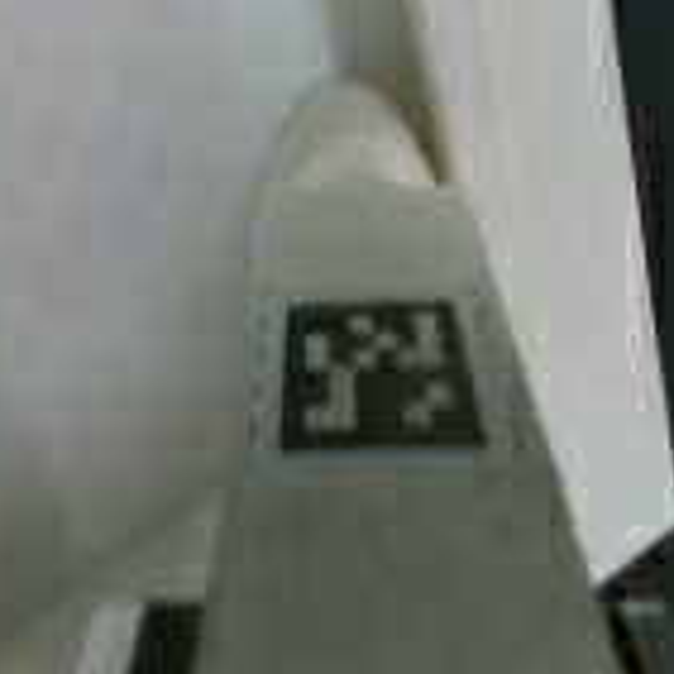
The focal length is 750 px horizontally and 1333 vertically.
Query: Given the surface at [45, 418] and the surface at [566, 322], return the one closer to the camera. Answer in a sentence.
Result: The surface at [566, 322] is nearer the lens.
Query: Kindly provide the distance between the surface at [227, 418] and the surface at [45, 418]. No need to be exact. Tell me briefly.
Result: About 0.04 m.
Query: Depth of the surface at [298, 121] from the viewer? No need to be exact. Tell me briefly.
Result: Depth: 0.14 m.
Query: Is the surface at [494, 117] located more distant from the camera compared to the surface at [227, 418]? Answer yes or no.
Result: No
Query: Say how far the surface at [566, 322] is from the surface at [298, 121]. No need to be exact. Tell me briefly.
Result: Approximately 0.05 m.
Query: depth of the surface at [217, 193]
No need to be exact. Tell me briefly.
Result: 0.15 m or so.
